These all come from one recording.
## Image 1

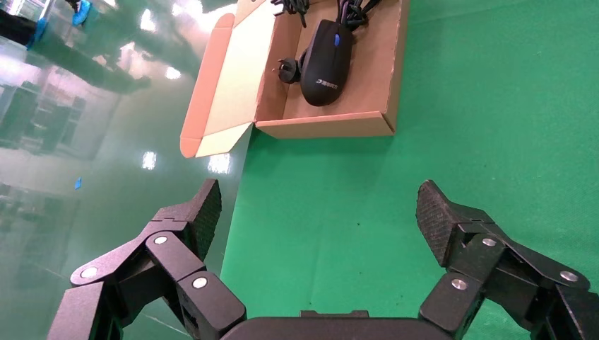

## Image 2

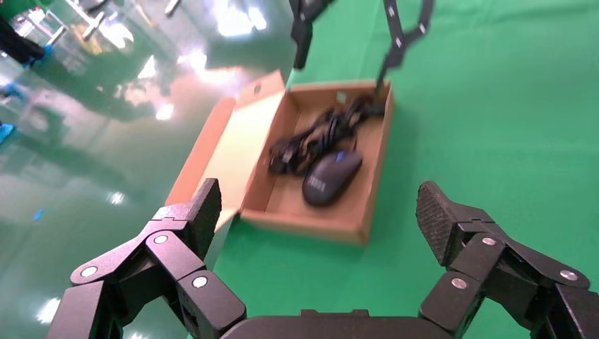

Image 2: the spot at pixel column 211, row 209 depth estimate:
14.5 centimeters
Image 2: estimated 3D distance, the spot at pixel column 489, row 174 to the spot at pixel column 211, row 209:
36.9 centimeters
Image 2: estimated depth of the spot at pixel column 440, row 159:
42.0 centimeters
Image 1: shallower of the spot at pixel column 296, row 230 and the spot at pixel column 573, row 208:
the spot at pixel column 573, row 208
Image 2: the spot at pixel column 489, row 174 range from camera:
38.5 centimeters
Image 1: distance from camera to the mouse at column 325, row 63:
39.7 centimeters
